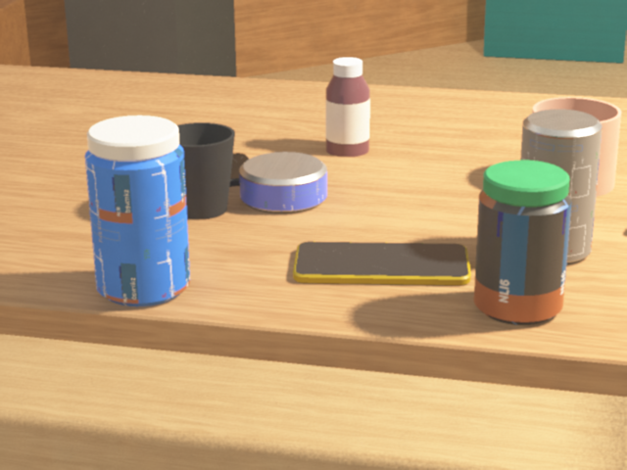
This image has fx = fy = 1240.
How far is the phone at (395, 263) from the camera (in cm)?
105.4
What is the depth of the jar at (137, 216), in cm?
99.9
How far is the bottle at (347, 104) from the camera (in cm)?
130.3
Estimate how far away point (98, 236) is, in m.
0.99
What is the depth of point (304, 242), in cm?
109.9
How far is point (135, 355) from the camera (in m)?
2.28
